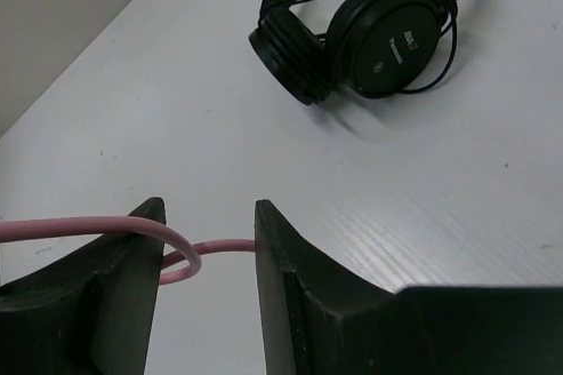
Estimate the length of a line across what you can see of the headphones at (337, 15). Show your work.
True size ≈ 12.5 cm
Endpoints: (257, 26), (456, 0)
Apparent size = √((456 − 257)² + (26 − 0)²) = 201 px
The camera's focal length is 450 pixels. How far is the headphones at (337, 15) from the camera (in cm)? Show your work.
Depth = focal length × true size / apparent size = 450 × 12.5 / 201 = 28.0 cm
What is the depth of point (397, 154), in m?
0.27
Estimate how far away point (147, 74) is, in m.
0.48
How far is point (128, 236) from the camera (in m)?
0.11
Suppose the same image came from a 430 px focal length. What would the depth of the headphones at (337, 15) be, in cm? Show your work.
Depth = focal length × true size / apparent size = 430 × 12.5 / 201 = 26.7 cm
